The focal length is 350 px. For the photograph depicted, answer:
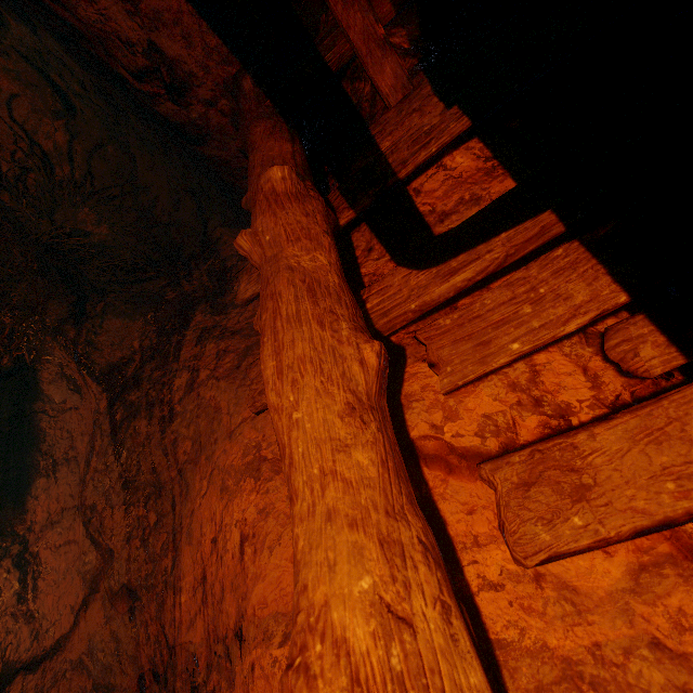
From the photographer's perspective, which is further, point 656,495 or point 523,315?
point 523,315

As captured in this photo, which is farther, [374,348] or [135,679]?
[135,679]

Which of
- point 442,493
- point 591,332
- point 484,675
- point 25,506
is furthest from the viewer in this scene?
point 25,506

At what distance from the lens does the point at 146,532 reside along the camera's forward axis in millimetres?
2252

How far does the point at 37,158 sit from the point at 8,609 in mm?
3498

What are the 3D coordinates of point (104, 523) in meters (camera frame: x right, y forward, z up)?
(-1.78, 2.55, -1.30)

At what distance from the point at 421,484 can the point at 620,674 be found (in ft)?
1.80

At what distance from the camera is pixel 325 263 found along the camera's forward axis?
129 cm

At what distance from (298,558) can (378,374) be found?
1.67ft

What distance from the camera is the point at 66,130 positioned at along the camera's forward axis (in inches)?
97.6

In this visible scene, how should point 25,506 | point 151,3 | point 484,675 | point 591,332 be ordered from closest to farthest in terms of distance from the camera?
point 484,675, point 591,332, point 151,3, point 25,506

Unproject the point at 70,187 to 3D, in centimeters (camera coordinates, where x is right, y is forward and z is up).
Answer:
(-210, 264, 121)

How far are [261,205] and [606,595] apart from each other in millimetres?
1646

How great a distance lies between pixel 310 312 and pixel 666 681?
1.15 meters

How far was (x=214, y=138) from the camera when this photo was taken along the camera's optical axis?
277 centimetres

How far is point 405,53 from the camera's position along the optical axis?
200 centimetres

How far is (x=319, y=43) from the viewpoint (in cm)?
200

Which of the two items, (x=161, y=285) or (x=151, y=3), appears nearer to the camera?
(x=151, y=3)

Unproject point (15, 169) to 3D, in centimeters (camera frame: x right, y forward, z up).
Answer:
(-232, 243, 124)

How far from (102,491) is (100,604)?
743 mm

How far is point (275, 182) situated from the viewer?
4.86ft

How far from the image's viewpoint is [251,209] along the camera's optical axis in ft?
5.49

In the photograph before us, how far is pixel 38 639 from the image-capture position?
2652mm
